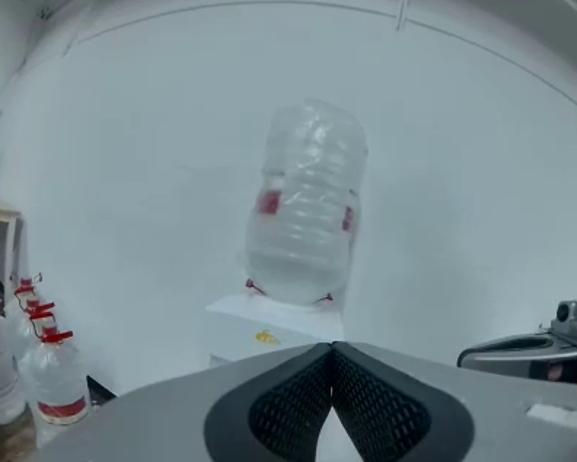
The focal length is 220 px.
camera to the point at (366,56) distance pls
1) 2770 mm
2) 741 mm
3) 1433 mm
2
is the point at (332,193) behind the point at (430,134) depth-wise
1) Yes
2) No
2
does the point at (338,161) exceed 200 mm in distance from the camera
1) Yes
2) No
1
